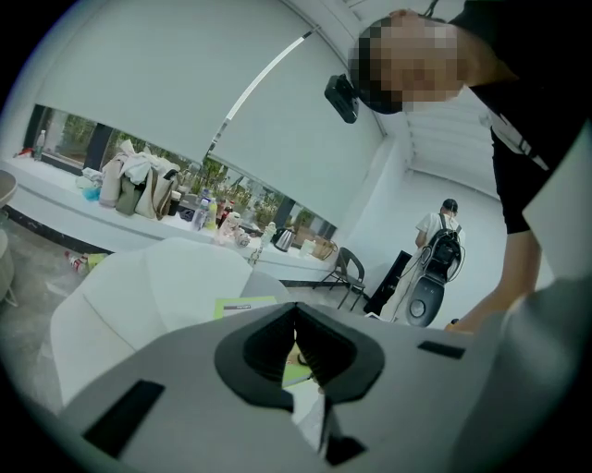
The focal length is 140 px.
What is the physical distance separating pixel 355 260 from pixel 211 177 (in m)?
1.95

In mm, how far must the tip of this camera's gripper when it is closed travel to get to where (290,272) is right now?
1358

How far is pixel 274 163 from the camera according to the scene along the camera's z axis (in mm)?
1055

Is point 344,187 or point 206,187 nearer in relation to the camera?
point 206,187

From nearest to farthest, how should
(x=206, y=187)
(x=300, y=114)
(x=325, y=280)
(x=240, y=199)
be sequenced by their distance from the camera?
(x=300, y=114) < (x=206, y=187) < (x=240, y=199) < (x=325, y=280)

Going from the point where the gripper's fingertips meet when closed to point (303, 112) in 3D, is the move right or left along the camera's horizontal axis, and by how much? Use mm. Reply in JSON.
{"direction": "right", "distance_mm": 67}

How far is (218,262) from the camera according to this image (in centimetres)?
57.6

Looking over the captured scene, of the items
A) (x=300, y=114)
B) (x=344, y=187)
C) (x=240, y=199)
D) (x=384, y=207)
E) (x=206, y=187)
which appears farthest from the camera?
(x=384, y=207)

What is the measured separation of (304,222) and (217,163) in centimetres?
114.9

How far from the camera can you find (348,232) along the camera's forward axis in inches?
73.49

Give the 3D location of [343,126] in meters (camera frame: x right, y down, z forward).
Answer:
(0.532, -1.213, 1.259)

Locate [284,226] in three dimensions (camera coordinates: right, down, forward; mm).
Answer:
(-114, -98, 1468)

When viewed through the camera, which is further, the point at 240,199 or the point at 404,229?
the point at 404,229

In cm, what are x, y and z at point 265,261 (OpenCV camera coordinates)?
(-25.9, 22.3, 116.9)

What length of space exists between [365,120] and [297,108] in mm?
1104

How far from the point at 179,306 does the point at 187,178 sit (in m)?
1.13

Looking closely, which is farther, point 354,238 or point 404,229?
point 404,229

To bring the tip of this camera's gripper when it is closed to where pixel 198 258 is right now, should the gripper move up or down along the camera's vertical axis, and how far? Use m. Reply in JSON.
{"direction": "down", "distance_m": 0.043}

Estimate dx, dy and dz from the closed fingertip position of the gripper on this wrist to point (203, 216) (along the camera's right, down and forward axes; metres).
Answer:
(-0.586, -0.175, 0.672)

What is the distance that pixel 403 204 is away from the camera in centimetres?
222.6

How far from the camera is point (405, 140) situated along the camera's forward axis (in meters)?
1.72

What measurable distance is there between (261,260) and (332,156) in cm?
128.0

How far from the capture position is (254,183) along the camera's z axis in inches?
52.22

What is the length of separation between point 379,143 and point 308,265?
213.4 cm

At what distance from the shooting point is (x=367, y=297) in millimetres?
2274

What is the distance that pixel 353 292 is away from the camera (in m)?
2.28

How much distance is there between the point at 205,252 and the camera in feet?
1.85
